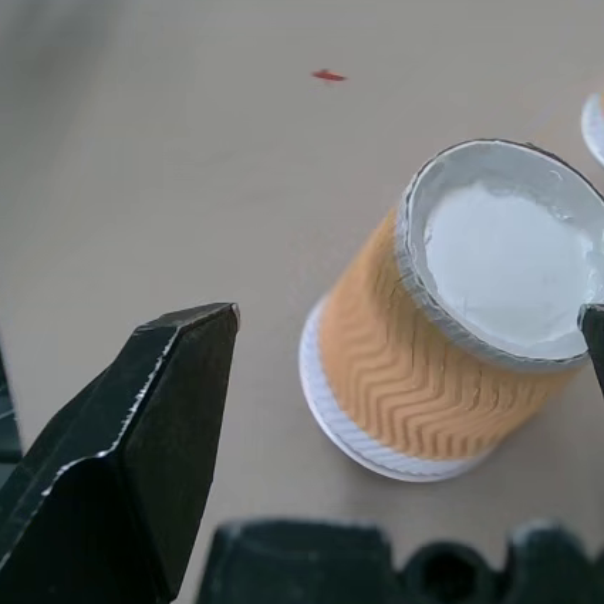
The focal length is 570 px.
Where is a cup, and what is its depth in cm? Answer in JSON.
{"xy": [444, 336], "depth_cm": 12.8}
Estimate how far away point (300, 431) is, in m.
0.185
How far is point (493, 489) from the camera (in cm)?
17.2
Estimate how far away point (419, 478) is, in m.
0.172
